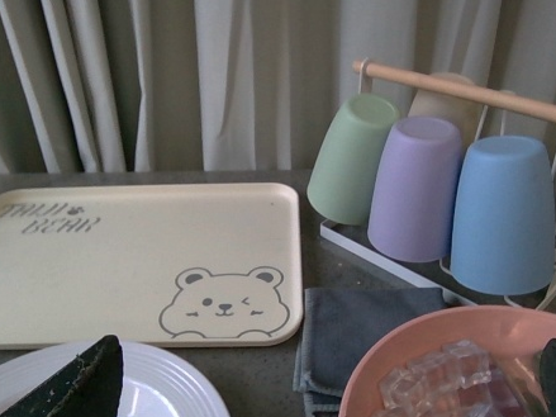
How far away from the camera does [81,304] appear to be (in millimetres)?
466

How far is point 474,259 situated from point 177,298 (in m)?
0.262

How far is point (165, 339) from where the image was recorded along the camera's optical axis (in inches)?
16.56

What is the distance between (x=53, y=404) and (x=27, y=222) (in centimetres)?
58.2

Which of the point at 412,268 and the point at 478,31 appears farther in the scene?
the point at 478,31

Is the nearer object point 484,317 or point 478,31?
point 484,317

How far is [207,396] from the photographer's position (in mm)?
332

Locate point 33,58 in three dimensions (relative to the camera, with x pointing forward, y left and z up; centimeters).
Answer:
(62.4, 29.5, 18.0)

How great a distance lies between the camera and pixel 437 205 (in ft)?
1.291

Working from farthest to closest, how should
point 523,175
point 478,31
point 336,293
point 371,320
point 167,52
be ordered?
point 167,52, point 478,31, point 336,293, point 371,320, point 523,175

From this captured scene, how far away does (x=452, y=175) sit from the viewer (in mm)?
385

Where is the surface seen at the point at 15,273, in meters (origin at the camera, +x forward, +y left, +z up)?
(0.512, 0.266, -0.066)

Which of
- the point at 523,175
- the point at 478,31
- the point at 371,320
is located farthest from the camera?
the point at 478,31

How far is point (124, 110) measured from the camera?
0.672 m

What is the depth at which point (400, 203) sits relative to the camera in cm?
40.2

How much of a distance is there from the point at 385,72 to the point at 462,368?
0.978 ft

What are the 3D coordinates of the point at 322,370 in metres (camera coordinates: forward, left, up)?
(0.372, -0.033, -0.122)

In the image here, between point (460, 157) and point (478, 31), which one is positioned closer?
point (460, 157)

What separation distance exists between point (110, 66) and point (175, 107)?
0.091 metres

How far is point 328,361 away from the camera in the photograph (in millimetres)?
379

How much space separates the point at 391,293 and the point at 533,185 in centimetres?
15.2

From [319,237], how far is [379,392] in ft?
0.900

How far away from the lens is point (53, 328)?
43.9cm
